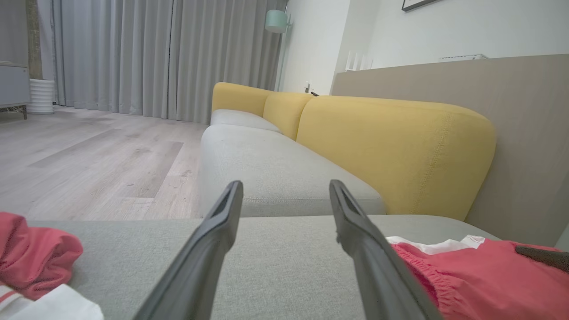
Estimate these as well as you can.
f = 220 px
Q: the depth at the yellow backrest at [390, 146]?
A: 807 millimetres
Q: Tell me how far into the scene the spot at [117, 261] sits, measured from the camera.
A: 238 millimetres
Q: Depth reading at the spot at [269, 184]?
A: 619 millimetres
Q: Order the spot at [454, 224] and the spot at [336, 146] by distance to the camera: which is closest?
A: The spot at [454, 224]
